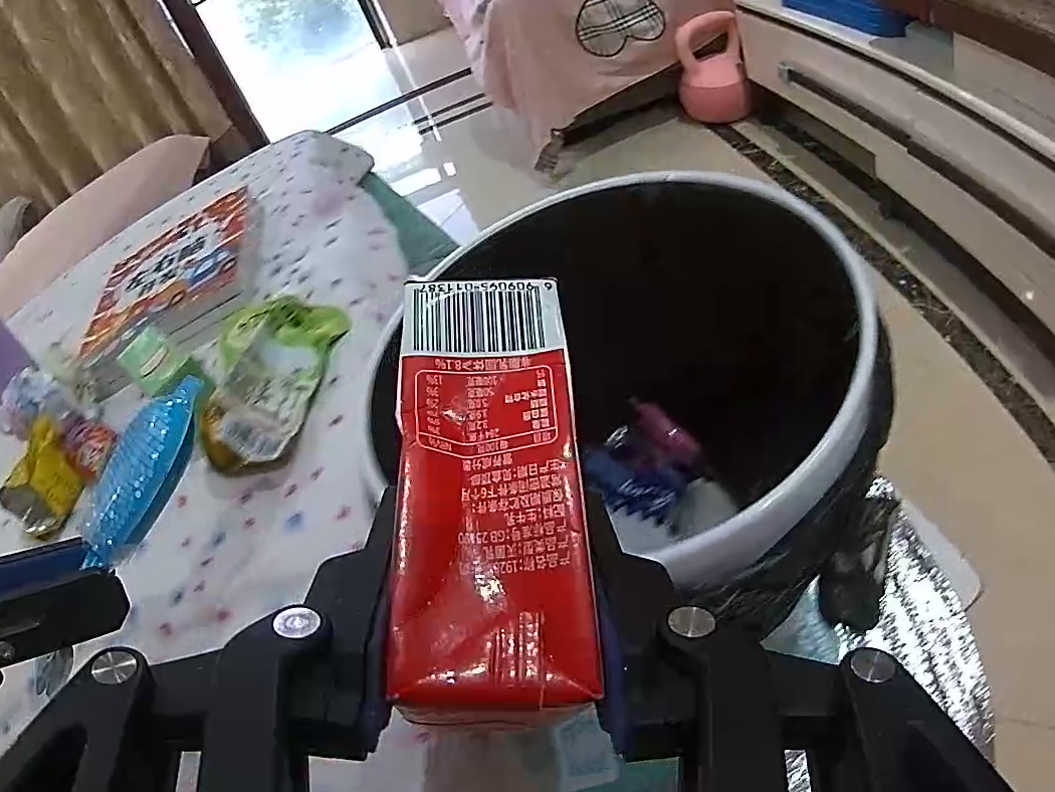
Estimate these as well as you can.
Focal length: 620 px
Question: What is the depth value of the red milk carton in millimetres?
Answer: 102

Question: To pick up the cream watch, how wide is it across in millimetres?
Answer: Not in frame.

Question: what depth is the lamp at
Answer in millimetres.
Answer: No lamp in this image.

